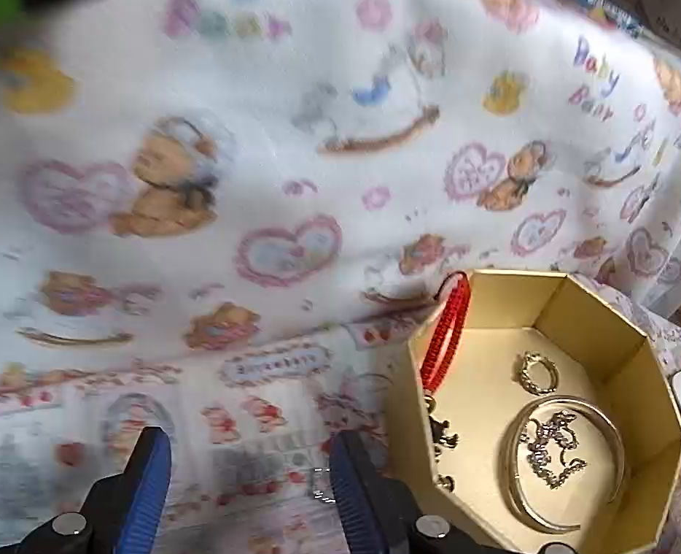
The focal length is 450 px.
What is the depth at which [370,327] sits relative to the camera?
0.195 m

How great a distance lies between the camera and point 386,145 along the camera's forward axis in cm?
13.1

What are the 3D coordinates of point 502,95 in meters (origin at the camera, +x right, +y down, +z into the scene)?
(0.054, -0.058, 0.131)

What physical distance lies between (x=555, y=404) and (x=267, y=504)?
131mm

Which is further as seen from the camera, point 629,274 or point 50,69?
point 629,274

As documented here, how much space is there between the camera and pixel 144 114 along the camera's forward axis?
0.091 m

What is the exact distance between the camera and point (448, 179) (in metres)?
0.155

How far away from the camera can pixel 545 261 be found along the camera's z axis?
9.17 inches

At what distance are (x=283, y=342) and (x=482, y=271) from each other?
8.7cm

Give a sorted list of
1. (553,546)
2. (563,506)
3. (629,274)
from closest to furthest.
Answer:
1. (553,546)
2. (563,506)
3. (629,274)

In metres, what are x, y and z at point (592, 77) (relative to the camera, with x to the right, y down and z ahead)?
(0.092, -0.071, 0.130)

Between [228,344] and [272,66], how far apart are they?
0.111 metres

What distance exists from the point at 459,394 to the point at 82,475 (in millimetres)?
151

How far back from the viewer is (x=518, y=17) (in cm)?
10.8

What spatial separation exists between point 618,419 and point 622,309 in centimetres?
9.7

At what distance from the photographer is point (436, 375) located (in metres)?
0.182

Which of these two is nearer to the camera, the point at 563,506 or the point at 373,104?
the point at 373,104

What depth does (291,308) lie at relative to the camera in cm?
17.1

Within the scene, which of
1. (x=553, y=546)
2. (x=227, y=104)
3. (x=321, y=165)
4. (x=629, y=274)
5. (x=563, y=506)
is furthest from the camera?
(x=629, y=274)

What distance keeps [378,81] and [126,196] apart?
0.239 feet

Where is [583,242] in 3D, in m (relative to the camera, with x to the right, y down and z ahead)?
(0.142, -0.023, 0.232)

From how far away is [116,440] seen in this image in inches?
5.46

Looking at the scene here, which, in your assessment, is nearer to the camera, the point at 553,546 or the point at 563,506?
the point at 553,546
